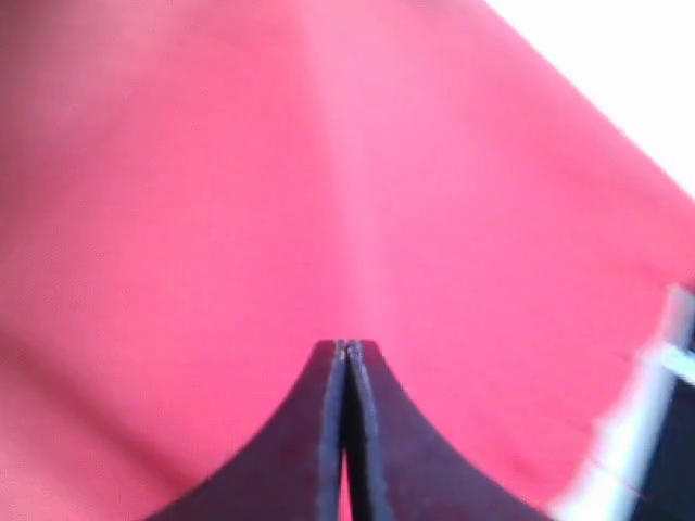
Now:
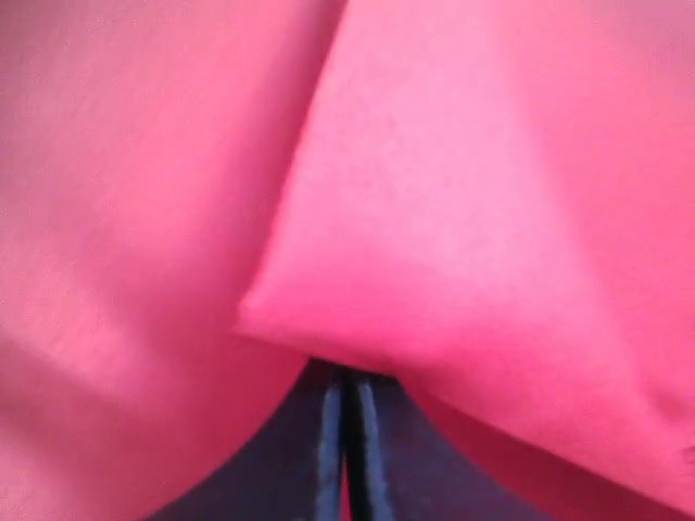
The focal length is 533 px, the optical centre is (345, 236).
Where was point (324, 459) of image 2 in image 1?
on the gripper
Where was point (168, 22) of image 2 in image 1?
[248, 28]
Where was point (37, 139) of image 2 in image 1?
[150, 129]
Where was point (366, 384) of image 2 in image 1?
on the gripper
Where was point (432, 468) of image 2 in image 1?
on the gripper
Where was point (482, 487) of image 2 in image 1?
on the gripper
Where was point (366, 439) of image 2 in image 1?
on the gripper
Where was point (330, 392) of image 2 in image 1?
on the gripper
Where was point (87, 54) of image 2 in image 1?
[184, 56]
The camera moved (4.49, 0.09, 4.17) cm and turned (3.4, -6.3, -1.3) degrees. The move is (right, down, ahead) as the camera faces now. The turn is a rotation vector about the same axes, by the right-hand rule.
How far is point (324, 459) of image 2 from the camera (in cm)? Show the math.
Same point in image 1: it moves with the camera, so can't triangulate
Depth ≈ 7.2 cm
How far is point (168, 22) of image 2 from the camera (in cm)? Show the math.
Same point in image 1: (248, 28)
Lens distortion: small
Without the rotation = (248, 28) rotated by (-3.4, 6.3, 1.3) degrees = (313, 65)
Disparity in x = 313 - 168 = 145 px
Pixels from centre = 313 - 345 = -32 px
Depth = (focal length * move right - pixels from centre * move ahead) / disparity = (533 * 4.49 - (-32) * 4.17) / 145 = (2393.17 - (-133.44)) / 145 = 2526.61 / 145 = 17.4 cm
